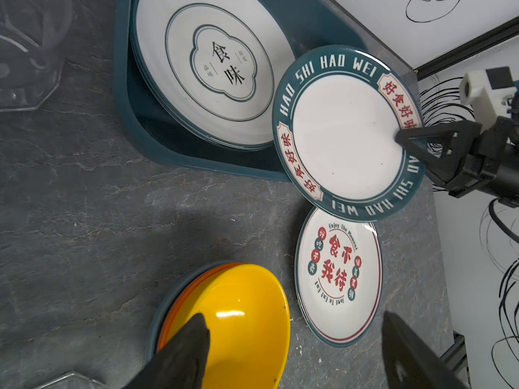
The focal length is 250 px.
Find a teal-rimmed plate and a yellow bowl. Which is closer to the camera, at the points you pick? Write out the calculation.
Teal-rimmed plate: at (344, 104), depth ~ 31.0 cm
Yellow bowl: at (235, 294), depth ~ 22.4 cm
Compare the depths: 22.4 < 31.0
Closer to the camera: yellow bowl
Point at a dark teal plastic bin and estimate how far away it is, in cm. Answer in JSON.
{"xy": [312, 26], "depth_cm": 38.2}
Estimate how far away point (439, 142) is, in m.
0.308
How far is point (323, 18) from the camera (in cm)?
37.0
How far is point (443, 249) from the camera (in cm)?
71.0
